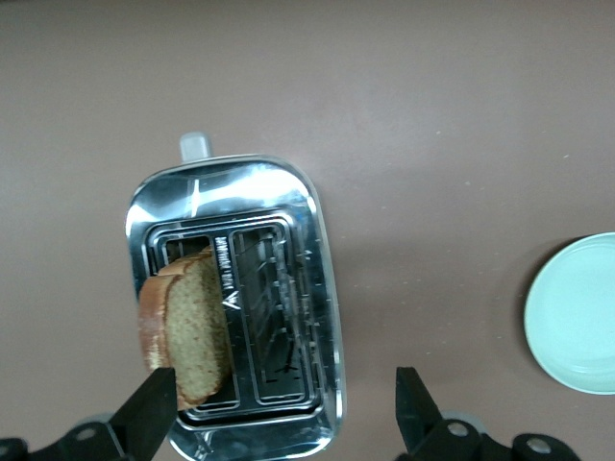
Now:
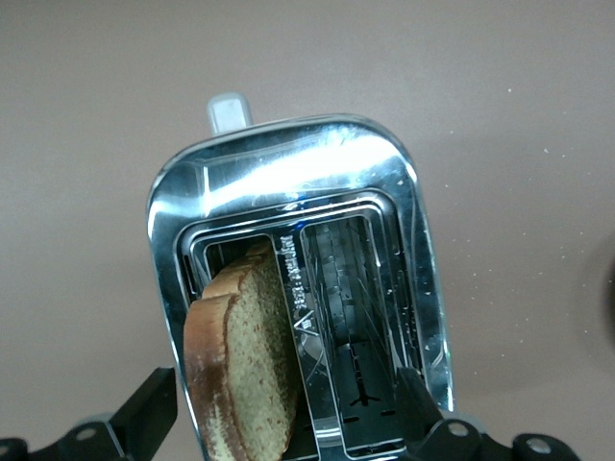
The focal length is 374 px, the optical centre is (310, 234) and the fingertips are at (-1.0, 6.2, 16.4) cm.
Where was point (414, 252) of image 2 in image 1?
[309, 254]
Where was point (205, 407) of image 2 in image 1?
[147, 344]
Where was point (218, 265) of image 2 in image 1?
[177, 256]
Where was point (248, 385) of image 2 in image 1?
[183, 337]
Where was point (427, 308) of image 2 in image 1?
[317, 295]
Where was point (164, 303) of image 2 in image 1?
[134, 280]
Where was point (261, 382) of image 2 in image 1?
[196, 339]
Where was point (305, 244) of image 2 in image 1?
[233, 244]
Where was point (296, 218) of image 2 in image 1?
[228, 225]
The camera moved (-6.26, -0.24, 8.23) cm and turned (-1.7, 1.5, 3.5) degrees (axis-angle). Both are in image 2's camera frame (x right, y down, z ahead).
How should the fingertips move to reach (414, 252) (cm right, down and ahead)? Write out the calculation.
Same point in image 1: (309, 254)
Lens distortion: small
Corrected for the turn = (309, 254) rotated by (1.7, -1.5, -3.5) degrees = (300, 243)
Parallax in x = 300 - 414 = -114 px
Pixels from centre = 300 - 310 = -10 px
Depth = (focal length × move right - pixels from centre × move ahead) / parallax = (374 × (-6.26) - (-10) × 8.23) / (-114) = (-2341.24 - (-82.3)) / (-114) = -2258.94 / (-114) = 19.8 cm
Right of the camera = (x - centre x) × depth / focal length = (414 - 310) × 19.8 / 374 = 5.5 cm
Down from the camera = (y - centre y) × depth / focal length = (252 - 234) × 19.8 / 374 = 1.0 cm
From the fingertips = (right, down, depth) - fingertips = (5.5, 1.0, 19.8) - (-1.0, 6.2, 16.4) = (6.5, -5.2, 3.4) cm
Would the fingertips close on that exact spot? no
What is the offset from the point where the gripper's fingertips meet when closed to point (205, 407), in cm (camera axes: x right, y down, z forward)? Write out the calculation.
Same point in image 1: (147, 344)
Lens distortion: small
Corrected for the turn = (147, 344) rotated by (1.7, -1.5, -3.5) degrees = (143, 343)
Parallax in y = 343 - 407 = -64 px
Pixels from centre = 343 - 234 = 109 px
Depth = (focal length × move down - pixels from centre × move ahead) / parallax = (374 × (-0.24) - 109 × 8.23) / (-64) = (-89.76 - 897.07) / (-64) = -986.83 / (-64) = 15.4 cm
Right of the camera = (x - centre x) × depth / focal length = (205 - 310) × 15.4 / 374 = -4.3 cm
Down from the camera = (y - centre y) × depth / focal length = (407 - 234) × 15.4 / 374 = 7.1 cm
From the fingertips = (right, down, depth) - fingertips = (-4.3, 7.1, 15.4) - (-1.0, 6.2, 16.4) = (-3.3, 0.9, -1.0) cm
Would the fingertips close on that exact spot? maybe
